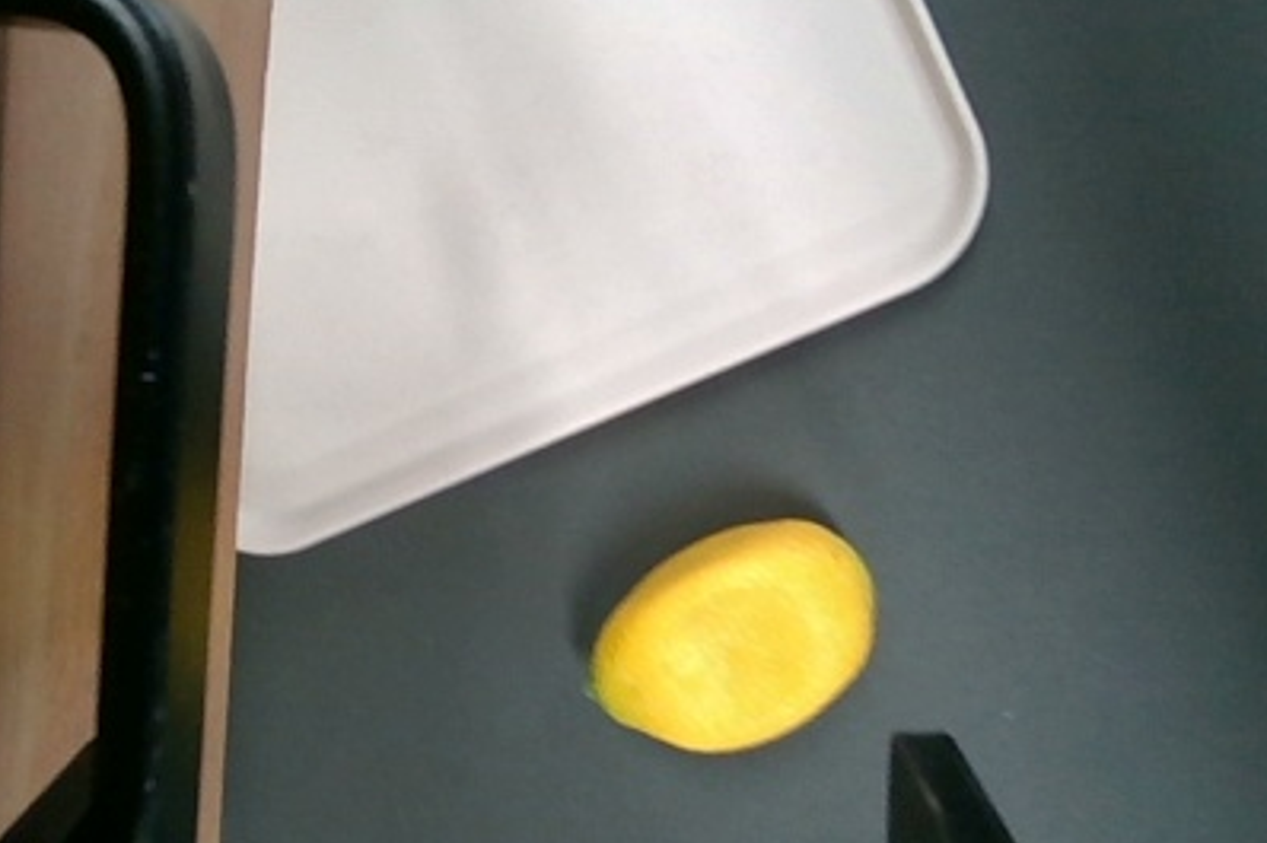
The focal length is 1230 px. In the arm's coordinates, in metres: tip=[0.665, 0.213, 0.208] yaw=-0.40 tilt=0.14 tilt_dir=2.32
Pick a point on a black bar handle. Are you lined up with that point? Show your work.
Black bar handle: pixel (167, 526)
Where the gripper would land: (659, 456)
Gap right in the image ≈ -0.026 m
Gap up in the image ≈ 0.038 m (measured in the arm's xy plane; from this camera angle, the point appears below the landing spot)
Image right, in the arm's axes = (cos(yaw), sin(yaw)) = (cos(-0.40), sin(-0.40)) = (0.921, -0.389)
Image up, in the arm's axes = (-sin(yaw), cos(yaw)) = (0.389, 0.921)
Move = gap right × image right + gap up × image up = -0.026 × (0.921, -0.389) + 0.038 × (0.389, 0.921) = (-0.009, 0.045) m
Target = tip + move = (0.665, 0.213) + (-0.009, 0.045) = (0.656, 0.258) m
Distance to move = √((-0.009)² + 0.045²) = 0.046 m
Lined up (within 0.02 m)? 0.046 ≥ 0.02, so no
